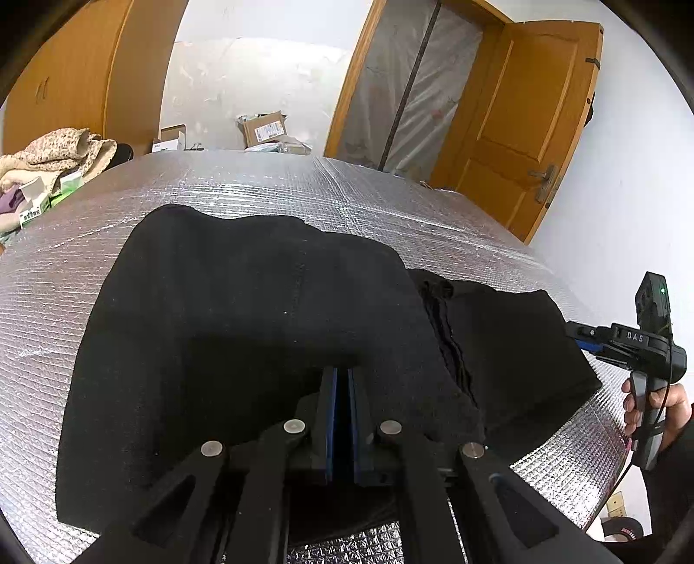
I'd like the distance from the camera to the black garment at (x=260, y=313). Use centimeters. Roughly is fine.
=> 12
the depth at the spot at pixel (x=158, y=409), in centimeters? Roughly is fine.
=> 8
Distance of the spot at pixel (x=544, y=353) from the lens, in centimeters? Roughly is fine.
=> 18
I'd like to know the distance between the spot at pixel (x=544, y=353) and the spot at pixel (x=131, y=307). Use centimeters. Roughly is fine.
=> 28
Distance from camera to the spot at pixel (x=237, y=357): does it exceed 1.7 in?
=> yes
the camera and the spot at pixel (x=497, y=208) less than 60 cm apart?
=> no
